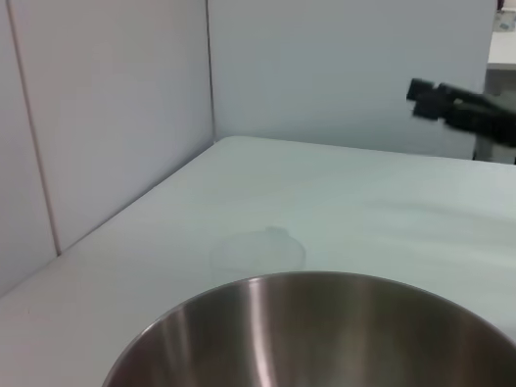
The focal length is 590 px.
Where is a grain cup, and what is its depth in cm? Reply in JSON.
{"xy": [258, 252], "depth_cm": 59.6}
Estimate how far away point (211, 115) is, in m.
0.901
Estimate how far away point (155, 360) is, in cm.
33.4
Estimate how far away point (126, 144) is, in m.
0.685
